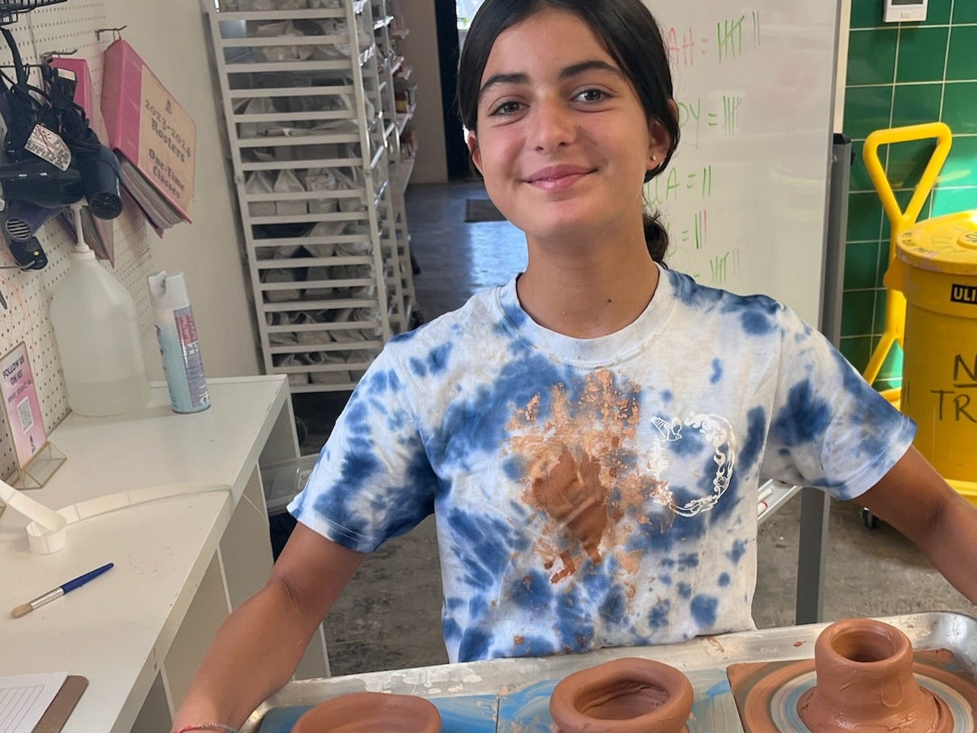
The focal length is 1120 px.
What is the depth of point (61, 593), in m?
1.475
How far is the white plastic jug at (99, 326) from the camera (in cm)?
206.8
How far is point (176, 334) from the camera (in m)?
2.113
